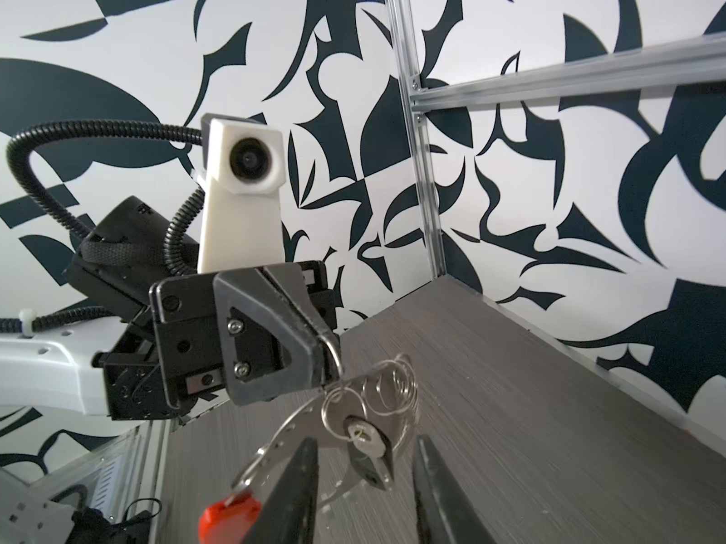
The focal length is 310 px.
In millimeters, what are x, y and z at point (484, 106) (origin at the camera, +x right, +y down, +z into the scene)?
(209, -266, 521)

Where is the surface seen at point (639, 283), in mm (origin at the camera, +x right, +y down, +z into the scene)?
(380, 15, 411)

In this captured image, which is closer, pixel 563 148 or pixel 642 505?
pixel 642 505

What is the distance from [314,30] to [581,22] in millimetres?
421

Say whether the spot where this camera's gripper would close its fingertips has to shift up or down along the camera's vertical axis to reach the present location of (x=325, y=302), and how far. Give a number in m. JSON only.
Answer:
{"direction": "up", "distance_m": 0.032}

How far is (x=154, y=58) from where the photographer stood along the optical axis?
481mm

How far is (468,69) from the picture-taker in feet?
1.718

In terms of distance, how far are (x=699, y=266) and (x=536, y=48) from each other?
0.323m

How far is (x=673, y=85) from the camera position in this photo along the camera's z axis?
0.308 meters

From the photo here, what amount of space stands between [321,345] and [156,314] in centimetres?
9.1

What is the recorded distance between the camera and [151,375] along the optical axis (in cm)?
23.9

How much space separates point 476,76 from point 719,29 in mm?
297

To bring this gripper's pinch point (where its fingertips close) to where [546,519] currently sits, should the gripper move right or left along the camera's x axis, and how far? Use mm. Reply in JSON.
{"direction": "right", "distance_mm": 221}

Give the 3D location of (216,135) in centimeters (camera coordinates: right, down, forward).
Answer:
(-7.0, -6.1, 14.8)

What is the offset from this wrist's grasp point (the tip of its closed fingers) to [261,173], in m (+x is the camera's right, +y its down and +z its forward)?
(-0.054, -0.101, 0.070)

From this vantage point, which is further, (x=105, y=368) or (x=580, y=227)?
(x=580, y=227)

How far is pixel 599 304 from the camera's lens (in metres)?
0.474

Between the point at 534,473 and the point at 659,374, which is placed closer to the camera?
the point at 534,473

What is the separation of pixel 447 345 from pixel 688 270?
36.6 centimetres

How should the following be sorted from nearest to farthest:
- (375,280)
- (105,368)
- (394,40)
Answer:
(105,368)
(394,40)
(375,280)

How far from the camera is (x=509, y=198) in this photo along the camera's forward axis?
55.6 cm

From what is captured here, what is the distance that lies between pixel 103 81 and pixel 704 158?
775 millimetres

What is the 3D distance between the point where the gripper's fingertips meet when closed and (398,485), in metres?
0.415

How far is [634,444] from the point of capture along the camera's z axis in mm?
391

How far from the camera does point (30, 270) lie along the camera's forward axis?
50.6 cm

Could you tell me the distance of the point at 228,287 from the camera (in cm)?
15.1

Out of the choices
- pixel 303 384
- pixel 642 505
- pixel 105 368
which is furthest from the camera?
pixel 642 505
